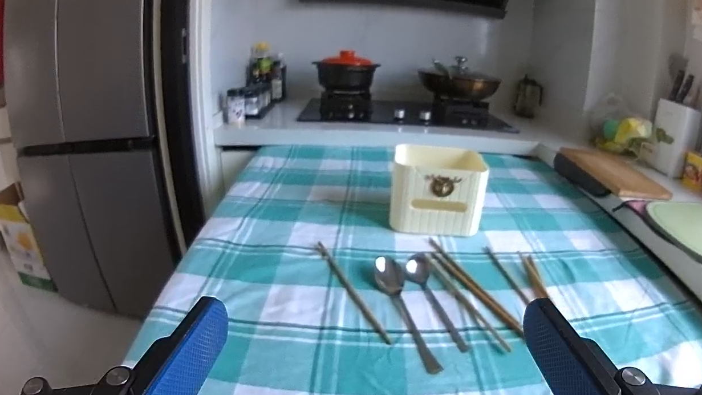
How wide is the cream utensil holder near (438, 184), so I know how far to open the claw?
Approx. 160 mm.
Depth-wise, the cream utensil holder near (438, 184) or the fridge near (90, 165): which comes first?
The cream utensil holder.
